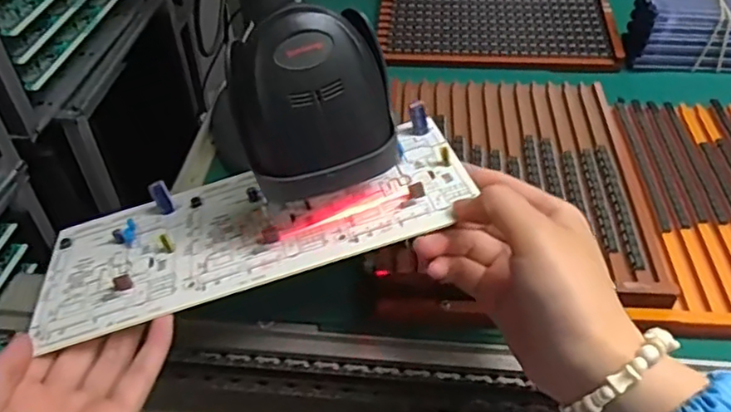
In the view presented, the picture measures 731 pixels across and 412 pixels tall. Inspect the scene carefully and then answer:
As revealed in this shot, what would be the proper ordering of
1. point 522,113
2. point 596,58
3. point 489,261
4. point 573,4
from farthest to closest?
point 573,4
point 596,58
point 522,113
point 489,261

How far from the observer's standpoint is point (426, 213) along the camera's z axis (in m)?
0.344

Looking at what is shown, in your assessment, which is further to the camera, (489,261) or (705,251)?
(705,251)

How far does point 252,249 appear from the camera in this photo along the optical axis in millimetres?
350

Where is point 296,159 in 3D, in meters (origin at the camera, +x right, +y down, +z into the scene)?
(-0.034, -0.023, 0.312)

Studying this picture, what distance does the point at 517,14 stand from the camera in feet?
2.210

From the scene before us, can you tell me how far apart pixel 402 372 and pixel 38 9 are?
1.768 ft

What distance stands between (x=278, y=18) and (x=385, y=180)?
0.407 ft

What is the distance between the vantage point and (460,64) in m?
0.613

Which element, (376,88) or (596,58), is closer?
(376,88)

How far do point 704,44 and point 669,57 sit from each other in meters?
0.031

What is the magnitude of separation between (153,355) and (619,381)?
22.3cm

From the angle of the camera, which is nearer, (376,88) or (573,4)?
(376,88)

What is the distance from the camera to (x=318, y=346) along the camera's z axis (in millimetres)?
405

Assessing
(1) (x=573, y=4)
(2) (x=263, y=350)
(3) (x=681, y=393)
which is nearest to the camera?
(3) (x=681, y=393)

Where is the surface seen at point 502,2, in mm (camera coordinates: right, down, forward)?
(151, -223, 691)

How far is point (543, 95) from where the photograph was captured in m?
0.540

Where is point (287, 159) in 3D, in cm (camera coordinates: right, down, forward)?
(-3.8, -2.3, 31.2)

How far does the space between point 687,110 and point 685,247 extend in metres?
0.170

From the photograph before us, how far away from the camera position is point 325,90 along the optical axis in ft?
0.967

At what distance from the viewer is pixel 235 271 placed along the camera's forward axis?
34.1cm

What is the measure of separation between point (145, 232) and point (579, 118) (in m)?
0.348

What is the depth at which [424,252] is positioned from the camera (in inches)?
12.91
